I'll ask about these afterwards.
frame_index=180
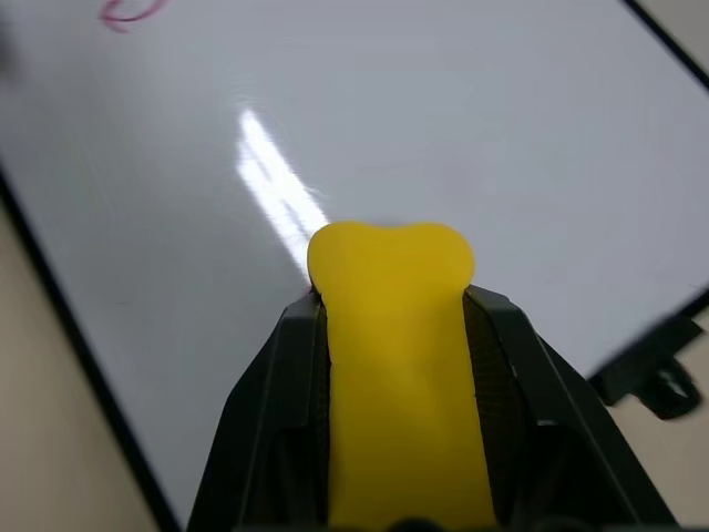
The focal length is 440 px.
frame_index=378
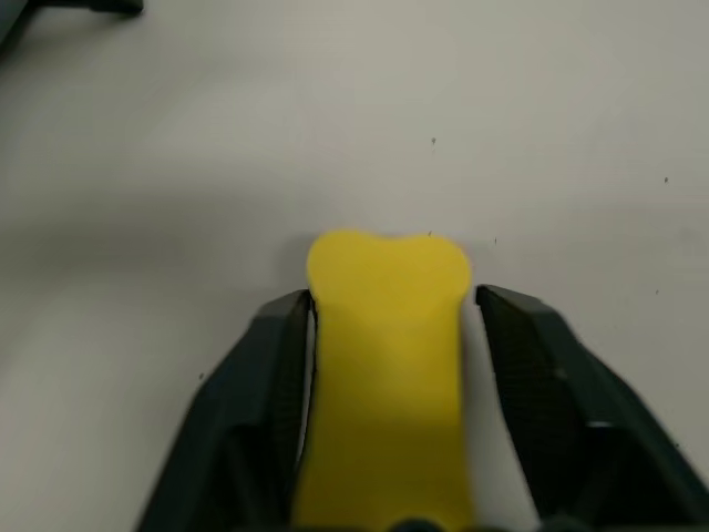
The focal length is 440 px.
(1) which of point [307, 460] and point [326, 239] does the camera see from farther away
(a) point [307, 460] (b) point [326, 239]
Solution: b
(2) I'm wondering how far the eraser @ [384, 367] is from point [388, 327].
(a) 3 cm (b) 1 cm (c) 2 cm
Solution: b
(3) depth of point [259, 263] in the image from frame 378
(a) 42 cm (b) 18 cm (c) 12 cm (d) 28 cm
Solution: c
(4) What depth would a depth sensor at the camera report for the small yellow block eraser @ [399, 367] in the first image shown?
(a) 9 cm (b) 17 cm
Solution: a
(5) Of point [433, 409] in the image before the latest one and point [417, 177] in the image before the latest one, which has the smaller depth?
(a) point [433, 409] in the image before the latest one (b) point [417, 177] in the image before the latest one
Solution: a
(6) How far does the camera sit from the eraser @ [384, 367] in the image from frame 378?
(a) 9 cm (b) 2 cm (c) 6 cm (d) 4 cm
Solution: a
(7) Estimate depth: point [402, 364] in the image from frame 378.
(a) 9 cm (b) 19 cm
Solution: a
